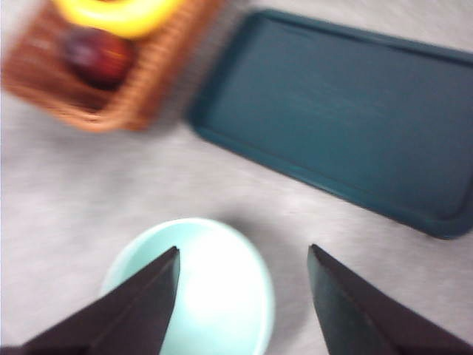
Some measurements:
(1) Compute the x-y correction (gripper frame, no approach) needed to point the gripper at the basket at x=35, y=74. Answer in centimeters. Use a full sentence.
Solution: The sideways and vertical offset from the gripper's axis to the basket at x=35, y=74 is 23.7 centimeters to the left and 4.3 centimeters up.
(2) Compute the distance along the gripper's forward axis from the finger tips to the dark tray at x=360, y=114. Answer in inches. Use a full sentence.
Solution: The dark tray at x=360, y=114 lies ahead of the gripper tips, along the gripper axis, by 7.6 inches.
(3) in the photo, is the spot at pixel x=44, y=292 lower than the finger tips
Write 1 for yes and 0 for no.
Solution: 1.
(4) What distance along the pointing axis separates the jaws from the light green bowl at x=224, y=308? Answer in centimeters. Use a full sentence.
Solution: Depth-wise, along the approach, the light green bowl at x=224, y=308 lies in front of the fingers by 10.9 centimeters.
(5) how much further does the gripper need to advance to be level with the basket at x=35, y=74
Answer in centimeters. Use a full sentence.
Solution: Counting only the direction the gripper points, the basket at x=35, y=74 is ahead of the jaw tips by 29.4 centimeters.
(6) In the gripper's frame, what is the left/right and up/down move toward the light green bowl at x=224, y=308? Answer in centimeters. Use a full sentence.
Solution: The alignment correction needed for the light green bowl at x=224, y=308 in the gripper frame is 1.5 centimeters to the left and 12.5 centimeters down.
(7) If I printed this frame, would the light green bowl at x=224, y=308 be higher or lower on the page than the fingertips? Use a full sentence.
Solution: The light green bowl at x=224, y=308 is lower in the frame.
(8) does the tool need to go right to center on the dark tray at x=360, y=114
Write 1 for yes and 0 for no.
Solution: 1
